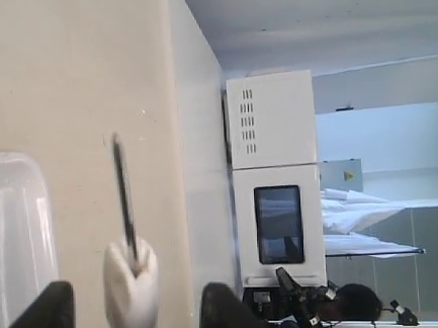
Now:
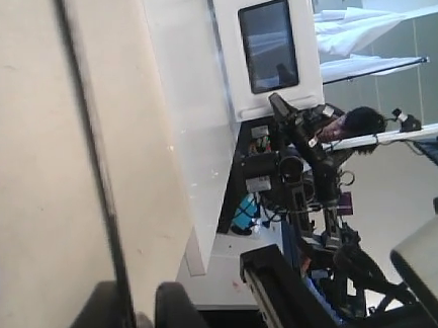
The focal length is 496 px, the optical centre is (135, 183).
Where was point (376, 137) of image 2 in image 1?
[374, 324]
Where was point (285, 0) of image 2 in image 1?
[297, 187]
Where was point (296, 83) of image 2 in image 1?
[302, 261]
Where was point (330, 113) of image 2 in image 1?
[332, 297]
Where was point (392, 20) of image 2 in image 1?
[392, 208]
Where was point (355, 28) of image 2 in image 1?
[356, 210]
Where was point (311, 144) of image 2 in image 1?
[312, 322]
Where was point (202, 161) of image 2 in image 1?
hidden
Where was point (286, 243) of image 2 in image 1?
out of view
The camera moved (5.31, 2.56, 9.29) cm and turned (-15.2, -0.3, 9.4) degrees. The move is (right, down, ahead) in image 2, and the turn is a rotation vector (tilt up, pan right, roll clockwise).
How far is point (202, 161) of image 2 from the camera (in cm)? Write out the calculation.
Same point in image 1: hidden, so can't triangulate
Depth: about 87.0 cm
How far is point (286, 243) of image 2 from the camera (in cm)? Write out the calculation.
Same point in image 1: out of view, so can't triangulate
Depth: about 150.9 cm
